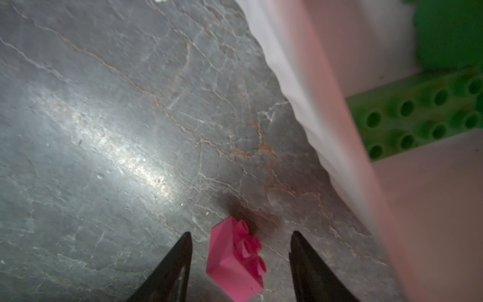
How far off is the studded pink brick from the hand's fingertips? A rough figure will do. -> 1 centimetre
